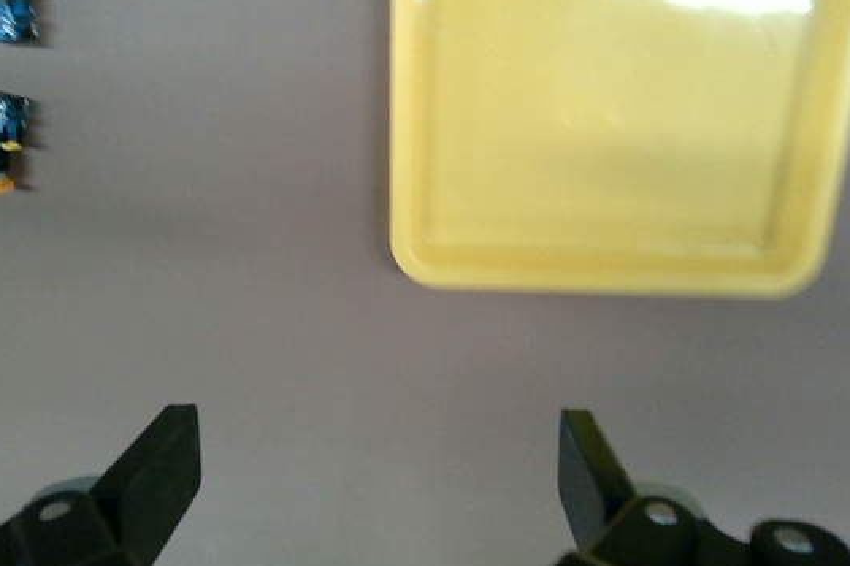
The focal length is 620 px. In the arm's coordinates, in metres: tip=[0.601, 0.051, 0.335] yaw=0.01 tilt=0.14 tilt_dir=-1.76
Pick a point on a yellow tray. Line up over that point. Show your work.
Yellow tray: at (628, 103)
Where the gripper would land: (419, 170)
Error right in the image ~ 0.162 m
Error up in the image ~ 0.050 m
Image right, in the arm's axes = (cos(yaw), sin(yaw)) = (cos(0.01), sin(0.01)) = (1.000, 0.010)
Image up, in the arm's axes = (-sin(yaw), cos(yaw)) = (-0.010, 1.000)
Move = error right * image right + error up * image up = 0.162 * (1.000, 0.010) + 0.050 * (-0.010, 1.000) = (0.162, 0.052) m
Goal = tip + move = (0.601, 0.051) + (0.162, 0.052) = (0.763, 0.103) m
Distance to move = sqrt(0.162**2 + 0.052**2) = 0.170 m
Lined up already (within 0.02 m)? 0.170 >= 0.02, so no
